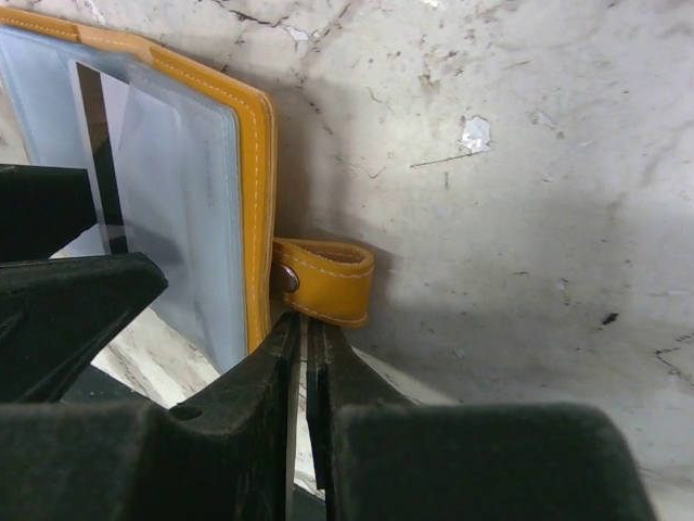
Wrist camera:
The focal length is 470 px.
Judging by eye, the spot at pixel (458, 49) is 0.09 m from the camera.
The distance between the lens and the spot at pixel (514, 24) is 0.09 m.
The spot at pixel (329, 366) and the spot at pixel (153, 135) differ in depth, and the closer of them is the spot at pixel (329, 366).
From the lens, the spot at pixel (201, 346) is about 0.17 m away.
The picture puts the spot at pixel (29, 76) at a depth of 0.16 m.
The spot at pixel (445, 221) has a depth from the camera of 0.11 m.
